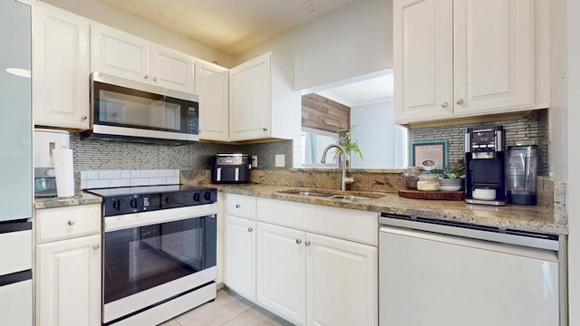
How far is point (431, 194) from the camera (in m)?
1.378
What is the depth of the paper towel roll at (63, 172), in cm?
149.1
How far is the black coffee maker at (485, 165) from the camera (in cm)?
124.9
